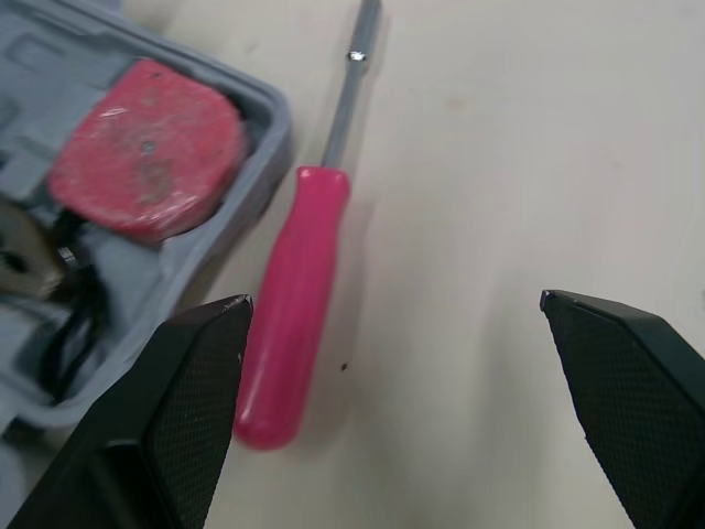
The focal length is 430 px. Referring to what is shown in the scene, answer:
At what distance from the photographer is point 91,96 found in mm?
161

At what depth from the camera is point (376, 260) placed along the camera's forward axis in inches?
5.85

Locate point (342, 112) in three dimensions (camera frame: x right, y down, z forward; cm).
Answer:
(-0.5, -6.0, 16.7)

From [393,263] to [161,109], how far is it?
0.095m

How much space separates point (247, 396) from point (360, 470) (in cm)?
4.0

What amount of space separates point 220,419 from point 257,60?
0.153 metres

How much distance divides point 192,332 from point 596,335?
73 millimetres

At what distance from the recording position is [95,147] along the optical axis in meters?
0.141

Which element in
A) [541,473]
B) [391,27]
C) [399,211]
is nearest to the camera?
[541,473]

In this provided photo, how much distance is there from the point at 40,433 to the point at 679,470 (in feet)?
0.483

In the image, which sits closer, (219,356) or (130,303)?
(219,356)

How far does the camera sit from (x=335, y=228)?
14.2 cm

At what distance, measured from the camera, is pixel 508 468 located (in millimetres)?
123

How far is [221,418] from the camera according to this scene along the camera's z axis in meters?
0.079

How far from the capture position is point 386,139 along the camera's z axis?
16.5cm

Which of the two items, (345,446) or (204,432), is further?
(345,446)

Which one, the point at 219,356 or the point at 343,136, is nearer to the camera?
the point at 219,356

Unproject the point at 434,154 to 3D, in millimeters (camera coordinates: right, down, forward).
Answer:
(30, -42, 162)

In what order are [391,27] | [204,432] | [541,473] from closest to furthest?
[204,432] < [541,473] < [391,27]

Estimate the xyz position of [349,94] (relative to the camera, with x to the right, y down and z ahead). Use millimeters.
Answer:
(-2, -68, 170)

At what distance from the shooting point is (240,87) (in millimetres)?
151

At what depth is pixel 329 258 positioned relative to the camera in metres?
0.137

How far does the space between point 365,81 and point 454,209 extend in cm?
6.6
